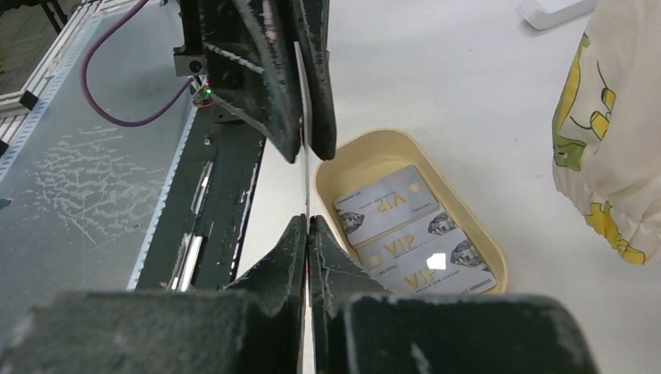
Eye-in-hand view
What's the camera's distance to the spot at 439,228? Tell me briefly.
Answer:
The depth of the spot at 439,228 is 33.8 cm.
From the camera, how far is the spot at 626,353? Tell me briefly.
Answer:
The spot at 626,353 has a depth from the camera of 26.5 cm.
Find the real distance, not the image one, between the spot at 553,82 and the spot at 439,228. Tell me briefly.
Answer:
Straight-line distance, the spot at 553,82 to the spot at 439,228: 19.5 cm.
